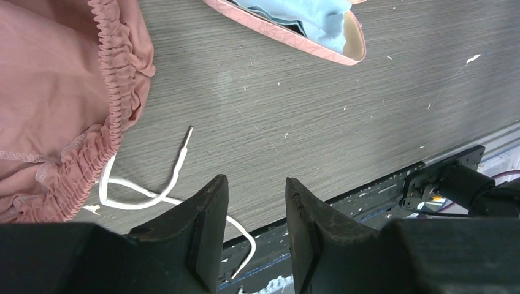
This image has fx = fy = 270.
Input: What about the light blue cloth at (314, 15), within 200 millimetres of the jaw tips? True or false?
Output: true
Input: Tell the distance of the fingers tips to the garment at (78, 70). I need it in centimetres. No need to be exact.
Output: 12 centimetres
